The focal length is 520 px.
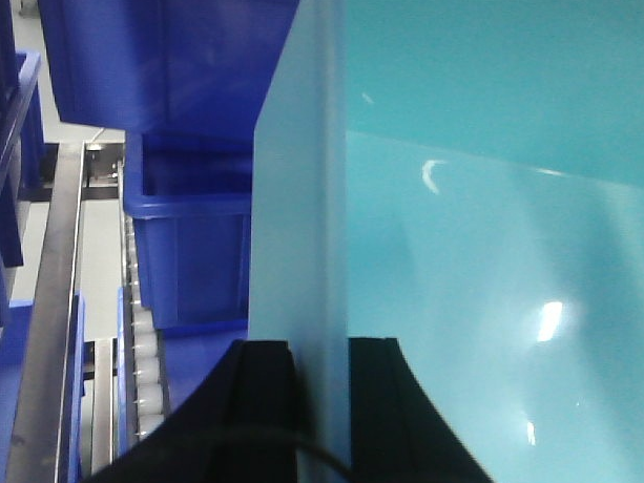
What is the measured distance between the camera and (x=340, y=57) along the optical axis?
4.72 inches

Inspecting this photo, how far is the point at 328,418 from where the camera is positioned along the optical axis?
0.088 metres

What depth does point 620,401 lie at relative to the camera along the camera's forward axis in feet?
0.782

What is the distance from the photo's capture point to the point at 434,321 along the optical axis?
0.764ft

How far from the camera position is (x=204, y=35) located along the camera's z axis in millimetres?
484

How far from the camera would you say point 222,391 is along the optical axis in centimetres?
9.2

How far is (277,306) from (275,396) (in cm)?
6.5

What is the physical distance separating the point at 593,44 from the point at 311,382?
22.3 centimetres

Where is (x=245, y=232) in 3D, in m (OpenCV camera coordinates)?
(-0.080, -0.009, 0.538)

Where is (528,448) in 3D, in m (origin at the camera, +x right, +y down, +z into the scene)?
(0.087, 0.087, 0.227)

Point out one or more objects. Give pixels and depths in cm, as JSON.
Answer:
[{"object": "light-blue bin", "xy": [485, 257], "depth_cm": 24.1}]

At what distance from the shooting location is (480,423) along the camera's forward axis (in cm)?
22.6

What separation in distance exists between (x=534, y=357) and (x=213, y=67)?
0.402 m

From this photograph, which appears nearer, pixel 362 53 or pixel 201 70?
pixel 362 53

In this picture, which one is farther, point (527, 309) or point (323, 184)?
point (527, 309)

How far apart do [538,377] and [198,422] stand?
19.3cm

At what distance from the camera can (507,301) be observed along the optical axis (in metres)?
0.238

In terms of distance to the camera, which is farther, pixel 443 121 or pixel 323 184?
pixel 443 121
